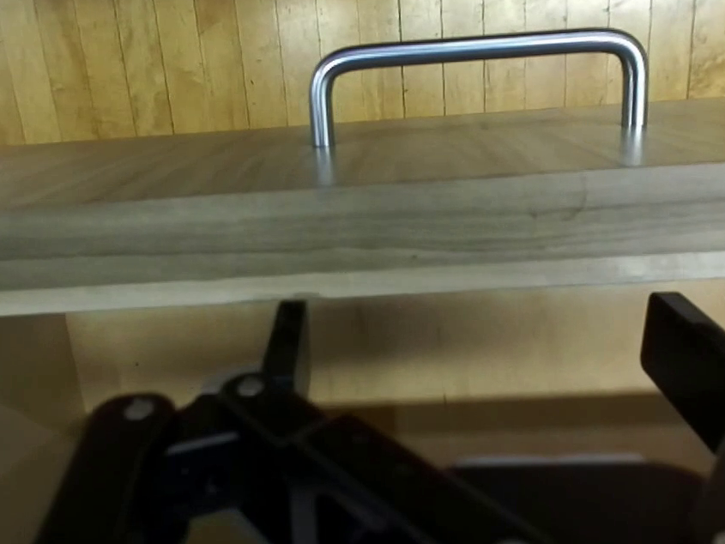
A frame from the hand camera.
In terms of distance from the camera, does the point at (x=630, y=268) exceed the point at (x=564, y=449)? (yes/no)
no
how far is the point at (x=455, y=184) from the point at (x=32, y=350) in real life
189 mm
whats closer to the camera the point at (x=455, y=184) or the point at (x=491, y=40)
the point at (x=455, y=184)
